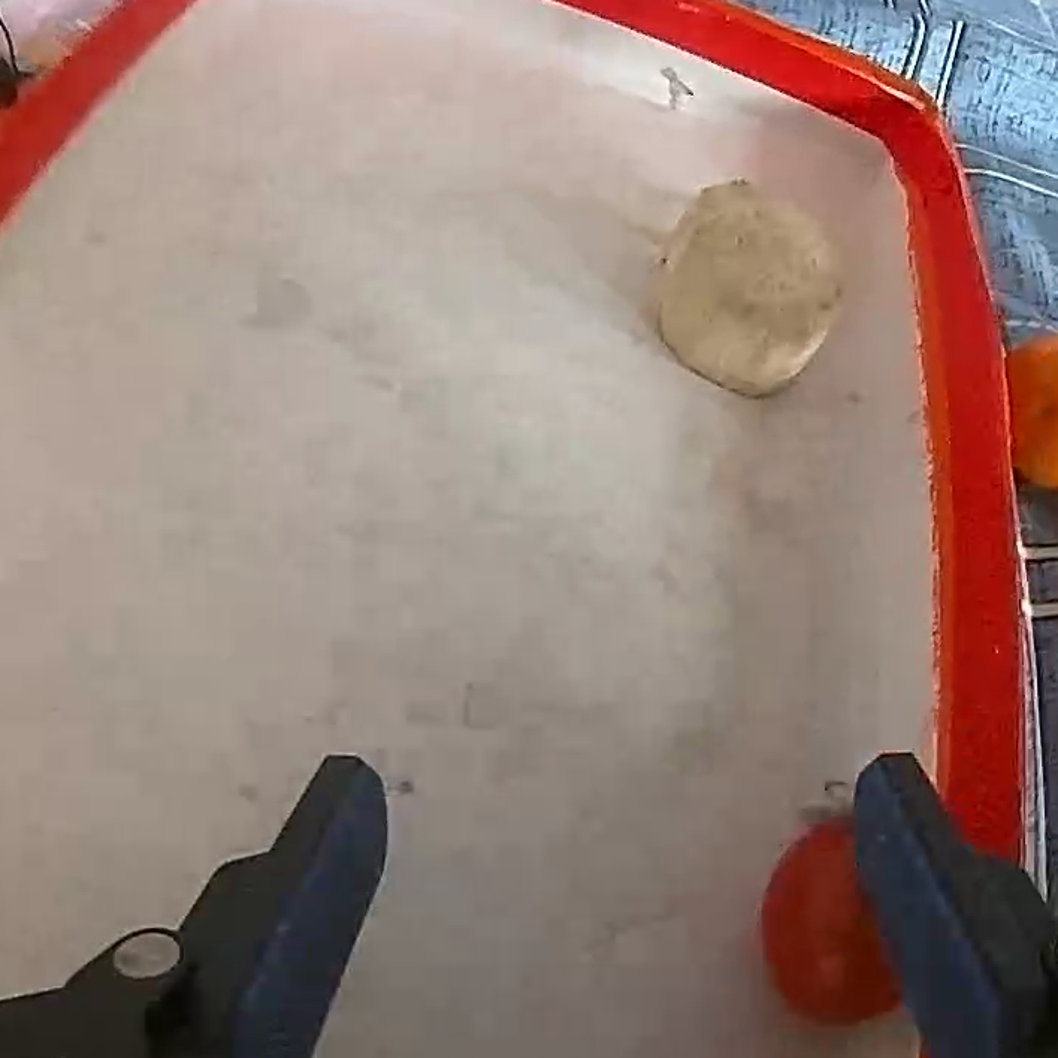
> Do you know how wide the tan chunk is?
3.7 centimeters
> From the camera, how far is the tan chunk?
16.8 centimeters
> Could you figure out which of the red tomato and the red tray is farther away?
the red tray
